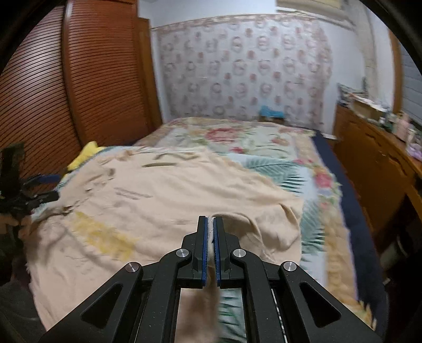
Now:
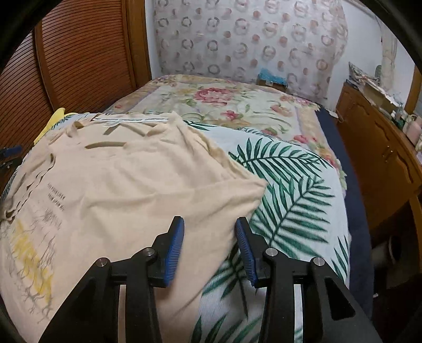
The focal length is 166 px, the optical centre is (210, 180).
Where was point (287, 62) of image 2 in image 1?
[283, 96]
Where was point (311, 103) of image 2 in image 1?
[307, 130]
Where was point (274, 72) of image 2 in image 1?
[272, 107]
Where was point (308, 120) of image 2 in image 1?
[304, 146]
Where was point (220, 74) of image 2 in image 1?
[225, 114]
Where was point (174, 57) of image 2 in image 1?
[182, 100]
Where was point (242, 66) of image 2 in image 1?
[243, 105]
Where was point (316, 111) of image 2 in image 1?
[311, 137]
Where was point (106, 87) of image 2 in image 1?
[127, 128]
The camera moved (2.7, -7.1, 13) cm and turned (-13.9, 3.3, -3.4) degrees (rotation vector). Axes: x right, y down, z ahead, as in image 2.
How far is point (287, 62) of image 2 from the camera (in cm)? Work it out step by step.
In image 1: (283, 96)
Lens distortion: too large to triangulate
Estimated depth ≈ 124.1 cm
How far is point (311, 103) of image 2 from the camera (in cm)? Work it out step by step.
In image 1: (307, 130)
Lens distortion: too large to triangulate
Estimated depth ≈ 94.3 cm
